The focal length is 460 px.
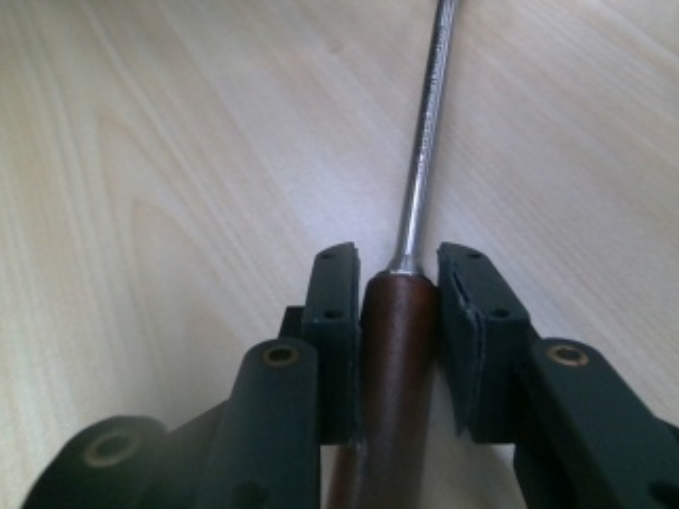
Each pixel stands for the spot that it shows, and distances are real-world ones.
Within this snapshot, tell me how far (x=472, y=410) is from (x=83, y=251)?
117 millimetres

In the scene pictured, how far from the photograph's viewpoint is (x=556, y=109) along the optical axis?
13.1 centimetres

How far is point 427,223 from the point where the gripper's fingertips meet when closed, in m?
0.022

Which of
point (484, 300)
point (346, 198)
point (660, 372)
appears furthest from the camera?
point (346, 198)

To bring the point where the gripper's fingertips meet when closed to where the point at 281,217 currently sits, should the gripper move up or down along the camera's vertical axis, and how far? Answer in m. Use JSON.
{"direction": "up", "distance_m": 0.019}

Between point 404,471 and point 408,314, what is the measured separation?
0.028 meters

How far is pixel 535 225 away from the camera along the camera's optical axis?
117mm

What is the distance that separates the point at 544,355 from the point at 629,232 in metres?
0.065

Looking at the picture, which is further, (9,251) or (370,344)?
(9,251)

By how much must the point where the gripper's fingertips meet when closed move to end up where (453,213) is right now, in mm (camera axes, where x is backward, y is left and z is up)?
(-11, -17, 20)

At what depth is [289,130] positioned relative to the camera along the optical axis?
0.471 ft

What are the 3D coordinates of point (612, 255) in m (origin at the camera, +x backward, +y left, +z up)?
(-0.111, -0.067, 0.000)

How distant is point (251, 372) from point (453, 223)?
2.90 inches

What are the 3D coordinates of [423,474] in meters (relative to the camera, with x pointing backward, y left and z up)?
(-0.087, -0.016, -0.042)

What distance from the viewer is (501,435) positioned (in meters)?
0.075

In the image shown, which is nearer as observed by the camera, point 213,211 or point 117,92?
point 213,211

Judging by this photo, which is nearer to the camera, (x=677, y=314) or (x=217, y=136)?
(x=677, y=314)

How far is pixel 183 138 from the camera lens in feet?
0.487

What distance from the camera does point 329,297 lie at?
79 mm

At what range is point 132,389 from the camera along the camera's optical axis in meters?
0.116

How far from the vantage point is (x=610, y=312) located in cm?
10.5

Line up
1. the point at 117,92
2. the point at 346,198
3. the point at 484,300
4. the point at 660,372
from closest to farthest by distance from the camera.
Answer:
the point at 484,300 < the point at 660,372 < the point at 346,198 < the point at 117,92

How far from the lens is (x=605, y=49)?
0.451ft

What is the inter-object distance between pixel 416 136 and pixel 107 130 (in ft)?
0.336

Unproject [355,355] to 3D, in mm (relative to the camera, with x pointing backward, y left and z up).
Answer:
(-77, -3, -17)

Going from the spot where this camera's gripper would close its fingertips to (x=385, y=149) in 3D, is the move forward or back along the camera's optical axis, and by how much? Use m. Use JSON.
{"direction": "forward", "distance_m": 0.023}

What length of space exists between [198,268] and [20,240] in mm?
60
